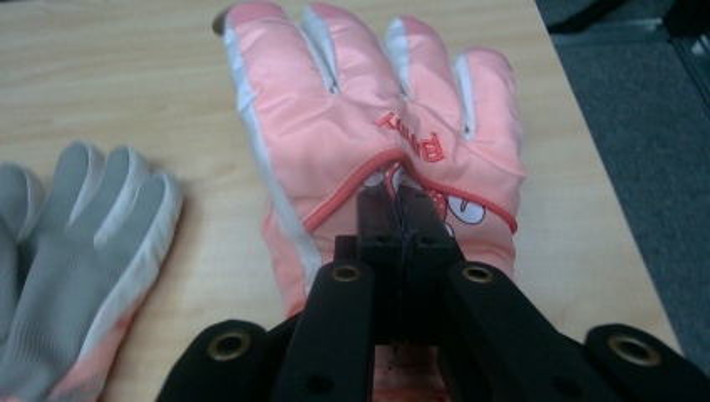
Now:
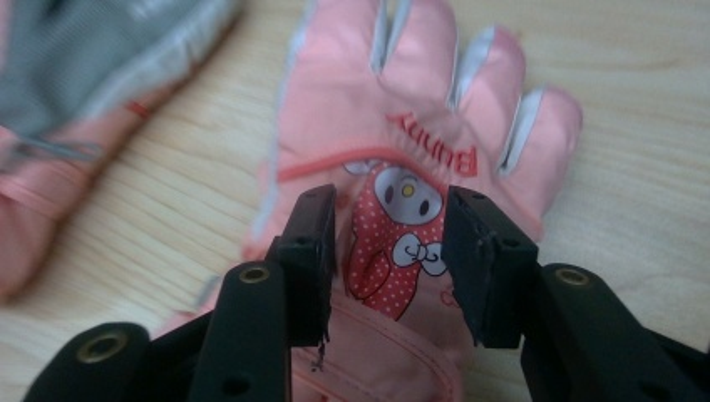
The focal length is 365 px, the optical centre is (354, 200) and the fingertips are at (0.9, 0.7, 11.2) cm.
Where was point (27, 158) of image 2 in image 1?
out of view
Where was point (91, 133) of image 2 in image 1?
[88, 368]
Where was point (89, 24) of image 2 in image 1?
[62, 270]
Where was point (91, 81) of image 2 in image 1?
[82, 323]
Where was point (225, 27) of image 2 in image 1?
[177, 219]
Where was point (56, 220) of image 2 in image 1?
out of view
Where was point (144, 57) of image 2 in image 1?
[120, 278]
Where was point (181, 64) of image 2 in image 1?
[152, 269]
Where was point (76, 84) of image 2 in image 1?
[68, 331]
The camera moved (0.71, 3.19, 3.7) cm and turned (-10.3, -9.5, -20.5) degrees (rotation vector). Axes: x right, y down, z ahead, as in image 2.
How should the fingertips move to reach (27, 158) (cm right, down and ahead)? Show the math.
Same point in image 1: out of view, so can't triangulate
Estimated depth ≈ 14.0 cm
Right of the camera ≈ -12.7 cm
Down from the camera ≈ -1.6 cm
From the fingertips = (right, down, depth) − fingertips = (-12.7, -1.6, 14.0) − (0.9, 0.7, 11.2) = (-13.6, -2.3, 2.8) cm
Would closing now pinch that exact spot? no
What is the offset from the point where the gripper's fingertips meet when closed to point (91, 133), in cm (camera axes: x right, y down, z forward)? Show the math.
Same point in image 1: (88, 368)
Lens distortion: small
With the camera's turn undone = (88, 368) rotated by (10.3, 9.5, 20.5) degrees = (154, 205)
Parallax in y = 205 − 133 = 72 px
Pixels from centre = 205 − 200 = 5 px
Depth = (focal length × move down − pixels from centre × move ahead) ÷ parallax = (365 × 3.19 − 5 × 3.7) ÷ 72 = (1164.35 − 18.5) ÷ 72 = 1145.85 ÷ 72 = 15.9 cm
Right of the camera = (x − centre x) × depth ÷ focal length = (91 − 354) × 15.9 ÷ 365 = -11.5 cm
Down from the camera = (y − centre y) × depth ÷ focal length = (133 − 200) × 15.9 ÷ 365 = -2.9 cm
From the fingertips = (right, down, depth) − fingertips = (-11.5, -2.9, 15.9) − (0.9, 0.7, 11.2) = (-12.4, -3.6, 4.7) cm
Would closing now pinch that exact spot? no
